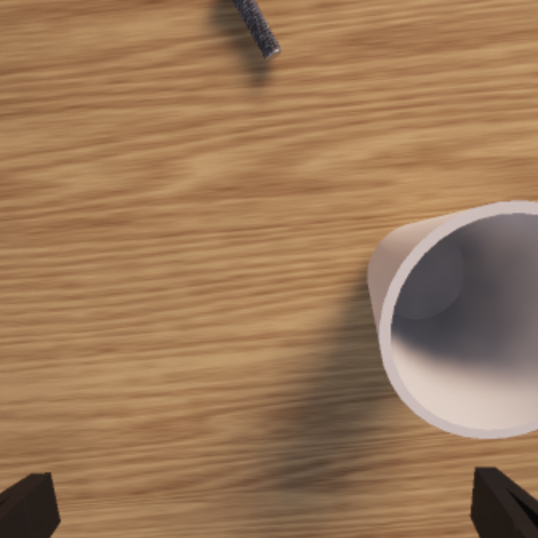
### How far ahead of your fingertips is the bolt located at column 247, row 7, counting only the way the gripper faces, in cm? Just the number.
12.0

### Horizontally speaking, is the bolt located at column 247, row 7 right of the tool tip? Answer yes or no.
no

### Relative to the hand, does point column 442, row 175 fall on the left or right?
right

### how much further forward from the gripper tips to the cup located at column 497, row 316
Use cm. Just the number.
9.3

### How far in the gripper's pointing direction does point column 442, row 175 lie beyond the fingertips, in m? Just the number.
0.131

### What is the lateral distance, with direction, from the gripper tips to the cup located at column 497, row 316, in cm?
8.3 to the right

